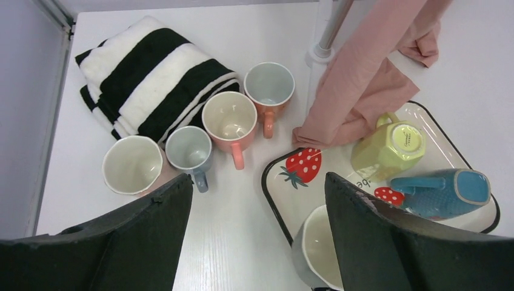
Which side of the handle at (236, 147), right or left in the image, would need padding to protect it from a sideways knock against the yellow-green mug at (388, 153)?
right
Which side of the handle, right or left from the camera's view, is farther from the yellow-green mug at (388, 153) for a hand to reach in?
left
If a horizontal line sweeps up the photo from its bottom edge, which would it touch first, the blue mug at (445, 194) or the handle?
the blue mug
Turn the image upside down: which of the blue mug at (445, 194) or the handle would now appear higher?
the blue mug
